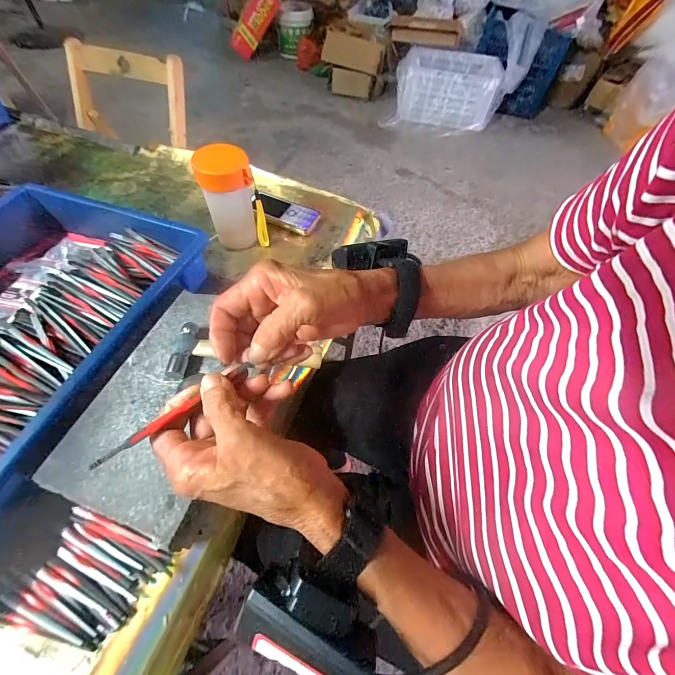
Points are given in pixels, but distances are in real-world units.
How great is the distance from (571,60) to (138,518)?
9.025 ft

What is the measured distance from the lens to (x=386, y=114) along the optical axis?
200.4 centimetres

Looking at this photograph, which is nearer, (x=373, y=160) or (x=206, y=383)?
(x=206, y=383)

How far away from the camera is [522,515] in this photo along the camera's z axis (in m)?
0.198

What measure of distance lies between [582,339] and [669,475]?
81 mm

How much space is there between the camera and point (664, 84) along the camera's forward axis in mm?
1613

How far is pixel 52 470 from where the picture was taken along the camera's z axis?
0.280m

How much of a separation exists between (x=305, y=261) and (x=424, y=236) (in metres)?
1.048

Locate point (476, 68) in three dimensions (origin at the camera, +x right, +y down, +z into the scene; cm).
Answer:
(77.7, -150.7, 186.7)

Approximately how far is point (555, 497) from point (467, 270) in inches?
7.49

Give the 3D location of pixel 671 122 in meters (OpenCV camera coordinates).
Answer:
(0.192, -0.124, 0.192)

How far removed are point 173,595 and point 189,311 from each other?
0.271 metres

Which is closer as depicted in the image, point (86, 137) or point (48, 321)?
point (48, 321)

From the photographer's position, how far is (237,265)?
507mm

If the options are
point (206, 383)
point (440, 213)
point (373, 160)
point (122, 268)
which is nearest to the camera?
point (206, 383)

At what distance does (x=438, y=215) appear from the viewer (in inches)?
58.70

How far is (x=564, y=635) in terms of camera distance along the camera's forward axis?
0.170 metres

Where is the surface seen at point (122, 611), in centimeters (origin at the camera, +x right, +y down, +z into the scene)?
(-17.4, 22.2, 27.0)

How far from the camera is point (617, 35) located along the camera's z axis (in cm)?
179.1

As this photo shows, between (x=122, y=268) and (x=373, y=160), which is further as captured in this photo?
(x=373, y=160)

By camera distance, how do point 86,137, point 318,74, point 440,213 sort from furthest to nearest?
point 318,74
point 440,213
point 86,137

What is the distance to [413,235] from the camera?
143.5 centimetres

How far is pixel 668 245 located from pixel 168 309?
416 millimetres
